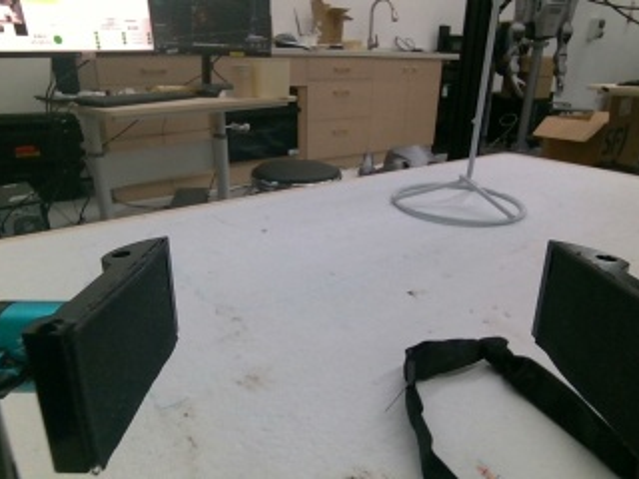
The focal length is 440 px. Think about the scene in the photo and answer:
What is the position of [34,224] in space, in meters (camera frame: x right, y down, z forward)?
(-0.962, -0.051, 1.439)

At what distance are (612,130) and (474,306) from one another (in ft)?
7.599

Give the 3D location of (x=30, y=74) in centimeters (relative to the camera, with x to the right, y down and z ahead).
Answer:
(-169.1, -96.6, 249.0)

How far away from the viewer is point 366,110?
324.7 centimetres

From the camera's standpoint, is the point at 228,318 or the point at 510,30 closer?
the point at 228,318

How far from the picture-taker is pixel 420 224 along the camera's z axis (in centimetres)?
41.0

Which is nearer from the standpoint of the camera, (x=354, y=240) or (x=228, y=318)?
(x=228, y=318)

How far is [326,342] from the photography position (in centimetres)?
23.8

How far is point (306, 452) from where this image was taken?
6.74 inches

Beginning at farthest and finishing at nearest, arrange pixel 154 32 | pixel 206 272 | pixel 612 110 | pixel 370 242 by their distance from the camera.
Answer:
pixel 612 110
pixel 154 32
pixel 370 242
pixel 206 272

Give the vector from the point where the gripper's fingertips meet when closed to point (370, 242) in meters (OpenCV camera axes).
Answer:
(0.035, -0.005, 0.254)

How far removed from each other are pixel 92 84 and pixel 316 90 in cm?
138.9

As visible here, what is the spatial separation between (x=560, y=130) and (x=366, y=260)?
7.087 feet

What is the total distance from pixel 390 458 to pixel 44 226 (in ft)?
5.344

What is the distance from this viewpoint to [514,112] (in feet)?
11.726

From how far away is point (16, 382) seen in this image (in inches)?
2.66

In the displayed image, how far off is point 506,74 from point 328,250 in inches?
146.36

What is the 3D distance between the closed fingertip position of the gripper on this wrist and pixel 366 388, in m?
0.112

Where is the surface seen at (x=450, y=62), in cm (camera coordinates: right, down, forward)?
(107.3, -145.1, 356.5)

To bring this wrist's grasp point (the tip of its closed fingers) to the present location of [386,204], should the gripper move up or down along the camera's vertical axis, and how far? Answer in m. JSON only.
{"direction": "up", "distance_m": 0.045}

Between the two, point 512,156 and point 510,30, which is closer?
point 512,156

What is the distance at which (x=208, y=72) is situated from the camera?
1995mm

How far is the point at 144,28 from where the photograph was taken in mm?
1624

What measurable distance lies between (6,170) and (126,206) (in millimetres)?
646

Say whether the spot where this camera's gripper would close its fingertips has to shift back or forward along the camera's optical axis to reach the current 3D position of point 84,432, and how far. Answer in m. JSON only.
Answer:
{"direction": "back", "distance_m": 0.052}

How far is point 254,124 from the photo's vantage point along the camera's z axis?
2829 mm

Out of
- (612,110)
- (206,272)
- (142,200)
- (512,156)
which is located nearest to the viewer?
(206,272)
